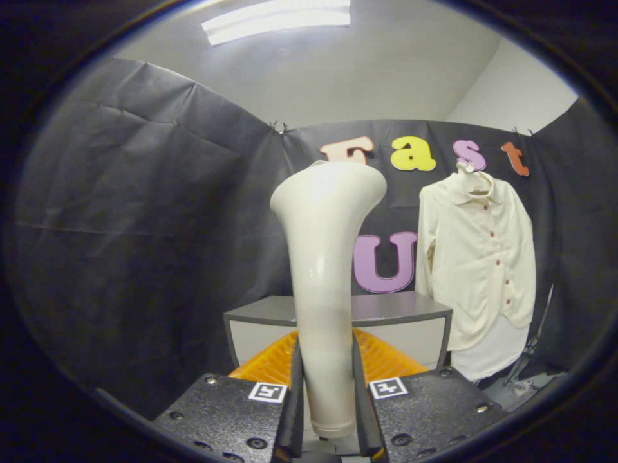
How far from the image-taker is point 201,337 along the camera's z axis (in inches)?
20.33

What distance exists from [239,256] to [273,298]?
20.0 cm

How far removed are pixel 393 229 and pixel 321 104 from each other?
1905mm

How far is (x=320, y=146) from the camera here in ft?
3.383

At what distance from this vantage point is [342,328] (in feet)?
0.362

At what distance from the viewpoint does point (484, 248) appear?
46.0cm

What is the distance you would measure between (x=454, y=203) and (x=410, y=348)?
48.3 centimetres

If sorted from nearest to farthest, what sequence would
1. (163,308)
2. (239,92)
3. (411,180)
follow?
1. (163,308)
2. (411,180)
3. (239,92)

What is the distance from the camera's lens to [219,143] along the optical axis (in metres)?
0.678

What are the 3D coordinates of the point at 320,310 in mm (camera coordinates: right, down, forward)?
(6, 52, 113)

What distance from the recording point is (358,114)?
1949 mm

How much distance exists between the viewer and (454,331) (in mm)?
415

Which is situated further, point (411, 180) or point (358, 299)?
point (411, 180)

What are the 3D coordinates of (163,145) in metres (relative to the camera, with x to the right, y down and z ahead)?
(-0.447, -0.301, 0.470)

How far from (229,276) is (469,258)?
0.740 m

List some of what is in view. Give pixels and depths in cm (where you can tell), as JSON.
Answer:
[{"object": "garment steamer", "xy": [326, 257]}, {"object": "hanging cream shirt", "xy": [477, 270], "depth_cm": 44.8}]

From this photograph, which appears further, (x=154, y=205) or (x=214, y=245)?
(x=214, y=245)

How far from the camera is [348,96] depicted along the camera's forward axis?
5.953 feet
